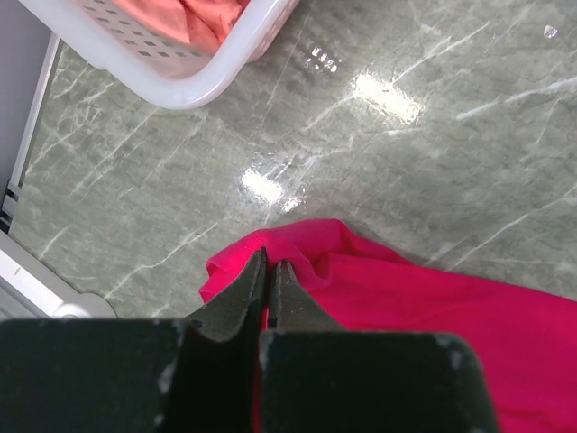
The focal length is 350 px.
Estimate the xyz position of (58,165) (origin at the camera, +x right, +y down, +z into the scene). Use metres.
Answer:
(-0.220, -0.051, 0.336)

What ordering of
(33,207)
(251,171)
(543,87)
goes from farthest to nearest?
1. (33,207)
2. (251,171)
3. (543,87)

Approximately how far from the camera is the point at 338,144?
25.5 centimetres

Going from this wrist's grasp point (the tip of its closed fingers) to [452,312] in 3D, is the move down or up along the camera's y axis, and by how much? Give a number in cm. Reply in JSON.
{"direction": "down", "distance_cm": 4.7}

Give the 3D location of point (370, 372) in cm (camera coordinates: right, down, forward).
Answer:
(0.7, 1.4, 3.1)

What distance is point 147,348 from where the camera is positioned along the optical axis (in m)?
0.032

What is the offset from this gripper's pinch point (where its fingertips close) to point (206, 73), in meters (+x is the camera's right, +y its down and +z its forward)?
(-0.032, -0.086, 0.015)

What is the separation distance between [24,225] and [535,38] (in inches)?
18.36

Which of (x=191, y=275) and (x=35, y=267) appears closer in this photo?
(x=191, y=275)

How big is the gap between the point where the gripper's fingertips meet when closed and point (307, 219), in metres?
0.127

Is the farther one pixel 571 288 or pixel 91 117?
pixel 91 117

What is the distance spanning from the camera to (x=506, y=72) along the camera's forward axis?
0.217 meters

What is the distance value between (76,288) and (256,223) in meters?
0.219

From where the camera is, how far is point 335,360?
3.2 cm

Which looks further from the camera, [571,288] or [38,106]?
[38,106]

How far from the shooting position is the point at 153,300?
336 millimetres

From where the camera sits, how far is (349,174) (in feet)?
0.845

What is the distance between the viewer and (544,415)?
0.239m

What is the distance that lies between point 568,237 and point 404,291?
0.109 m

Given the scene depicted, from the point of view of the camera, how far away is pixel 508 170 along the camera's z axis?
8.95 inches

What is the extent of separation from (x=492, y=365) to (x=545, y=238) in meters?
0.094

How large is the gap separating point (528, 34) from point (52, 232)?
430 mm

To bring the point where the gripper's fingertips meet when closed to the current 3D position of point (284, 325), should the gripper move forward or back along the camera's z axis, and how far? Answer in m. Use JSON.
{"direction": "back", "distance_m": 0.073}

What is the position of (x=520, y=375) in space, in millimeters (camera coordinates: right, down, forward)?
(160, 107, 239)

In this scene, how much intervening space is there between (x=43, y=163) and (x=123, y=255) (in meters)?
0.121

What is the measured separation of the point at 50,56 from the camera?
1.031 ft

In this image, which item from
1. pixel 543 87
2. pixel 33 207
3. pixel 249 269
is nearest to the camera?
pixel 249 269
